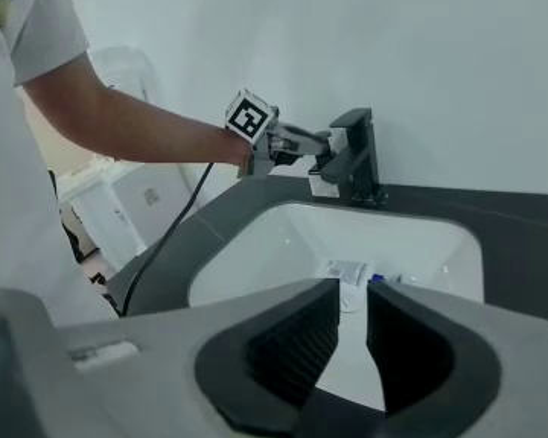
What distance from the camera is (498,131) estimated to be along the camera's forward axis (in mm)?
247

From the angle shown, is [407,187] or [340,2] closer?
[340,2]

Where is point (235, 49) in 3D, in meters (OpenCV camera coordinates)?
(-0.121, -0.396, 0.483)

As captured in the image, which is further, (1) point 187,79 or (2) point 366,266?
(1) point 187,79

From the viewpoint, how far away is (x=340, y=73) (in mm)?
370

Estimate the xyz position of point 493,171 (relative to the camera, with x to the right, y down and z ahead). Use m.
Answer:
(0.394, -0.069, 0.288)

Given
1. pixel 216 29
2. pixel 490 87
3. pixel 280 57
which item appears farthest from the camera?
pixel 216 29

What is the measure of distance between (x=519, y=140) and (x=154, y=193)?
1119 mm

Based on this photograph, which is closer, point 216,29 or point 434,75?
point 434,75

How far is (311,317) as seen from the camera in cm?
9.2

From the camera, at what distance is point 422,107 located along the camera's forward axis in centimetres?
31.2

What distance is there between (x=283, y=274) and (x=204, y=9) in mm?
669

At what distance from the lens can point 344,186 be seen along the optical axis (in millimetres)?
445

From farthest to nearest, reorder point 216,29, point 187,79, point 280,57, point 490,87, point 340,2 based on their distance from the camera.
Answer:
point 187,79, point 216,29, point 280,57, point 340,2, point 490,87

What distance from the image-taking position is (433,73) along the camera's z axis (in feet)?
0.877

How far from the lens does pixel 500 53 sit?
177 millimetres

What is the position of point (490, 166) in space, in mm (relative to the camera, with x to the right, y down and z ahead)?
(386, -78, 288)

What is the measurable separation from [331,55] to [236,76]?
26.8 centimetres

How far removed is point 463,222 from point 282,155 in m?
0.349

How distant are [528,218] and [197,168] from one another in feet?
3.201

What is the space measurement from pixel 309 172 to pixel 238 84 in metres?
0.308

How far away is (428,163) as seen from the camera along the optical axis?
0.365 meters

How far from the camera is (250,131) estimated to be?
1.272 ft
